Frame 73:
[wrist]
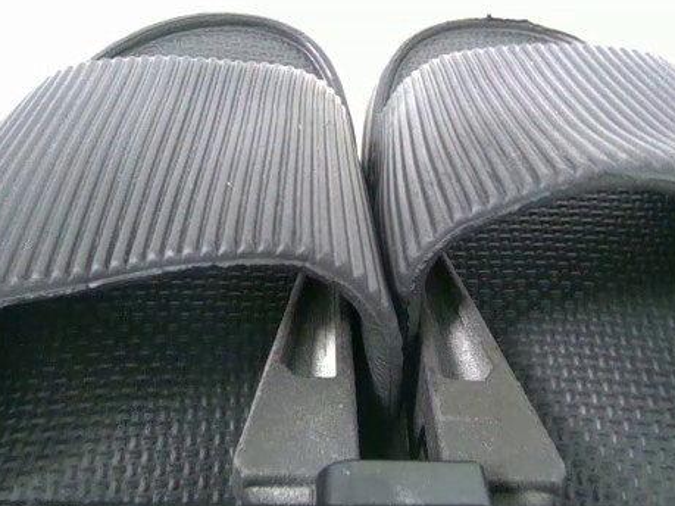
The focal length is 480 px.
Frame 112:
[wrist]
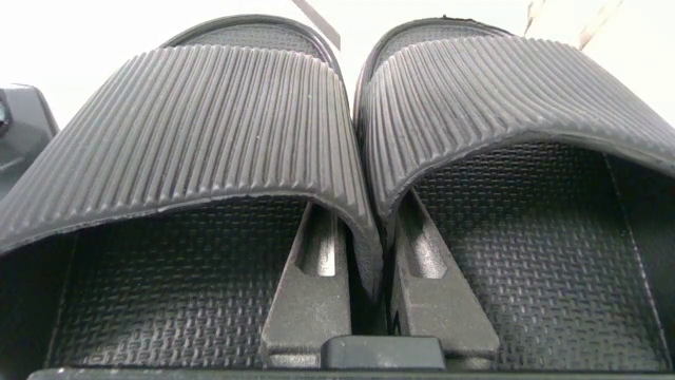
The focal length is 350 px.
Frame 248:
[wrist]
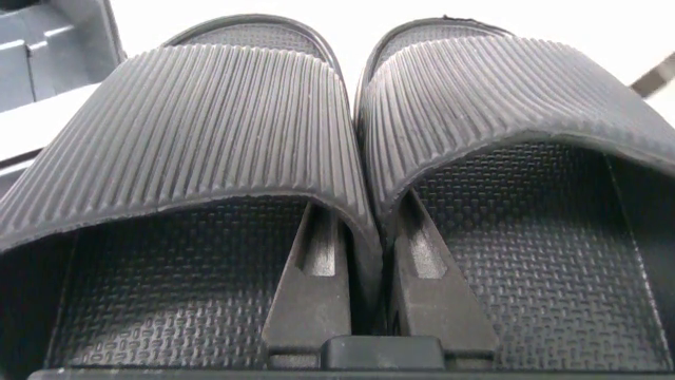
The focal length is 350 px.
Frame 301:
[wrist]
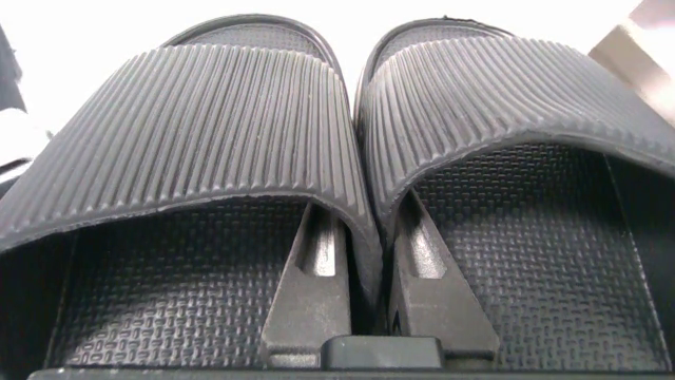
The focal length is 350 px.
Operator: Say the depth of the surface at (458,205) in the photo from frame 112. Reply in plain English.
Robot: 12.2 centimetres, roughly.
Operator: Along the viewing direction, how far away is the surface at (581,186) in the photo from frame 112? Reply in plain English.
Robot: Its depth is about 13.0 centimetres.
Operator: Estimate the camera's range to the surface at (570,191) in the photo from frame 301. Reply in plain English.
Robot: The camera is 12.9 centimetres from the surface at (570,191) in the photo from frame 301.
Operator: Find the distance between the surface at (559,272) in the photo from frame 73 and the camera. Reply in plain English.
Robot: Looks like 13.4 centimetres.
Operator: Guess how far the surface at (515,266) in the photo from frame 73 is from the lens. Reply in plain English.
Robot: About 13.0 centimetres from the camera.
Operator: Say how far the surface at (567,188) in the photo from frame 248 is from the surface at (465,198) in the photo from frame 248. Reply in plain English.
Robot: 4.5 centimetres or so.
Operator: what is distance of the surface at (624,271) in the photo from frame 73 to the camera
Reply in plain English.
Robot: That's 13.8 centimetres.
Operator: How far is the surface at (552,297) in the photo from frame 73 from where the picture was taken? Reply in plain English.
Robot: I'd estimate 13.2 centimetres.
